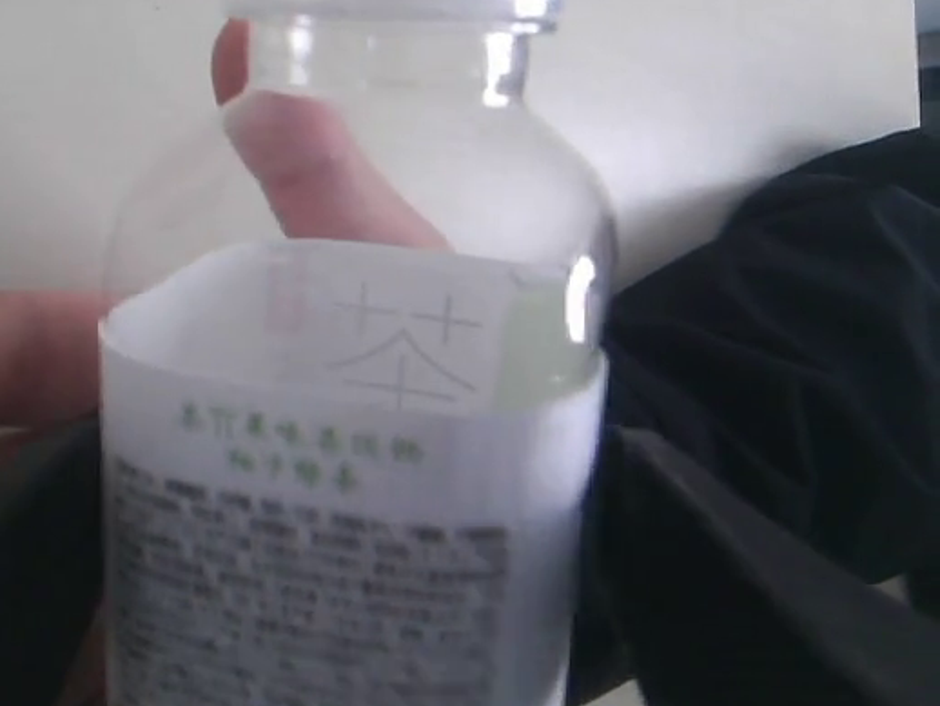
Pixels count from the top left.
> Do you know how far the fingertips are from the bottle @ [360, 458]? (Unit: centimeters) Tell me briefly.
Measured at the fingertips, my distance to the bottle @ [360, 458] is 3.1 cm.
